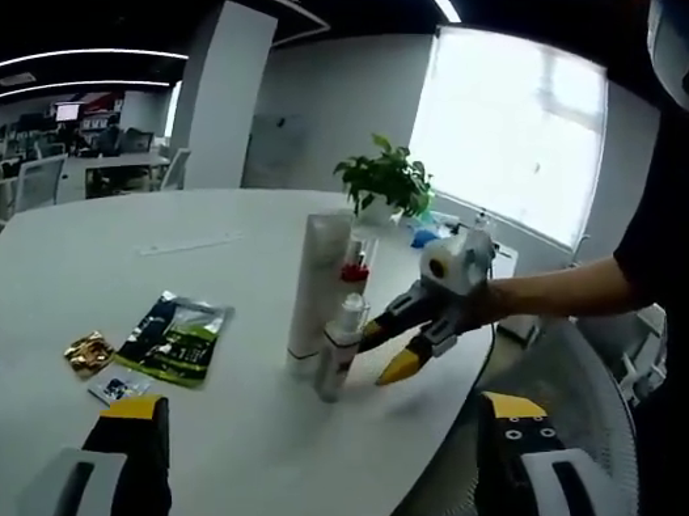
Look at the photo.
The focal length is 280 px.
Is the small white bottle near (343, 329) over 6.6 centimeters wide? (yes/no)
no
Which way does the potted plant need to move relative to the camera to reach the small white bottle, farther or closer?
closer
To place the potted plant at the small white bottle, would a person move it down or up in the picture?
down
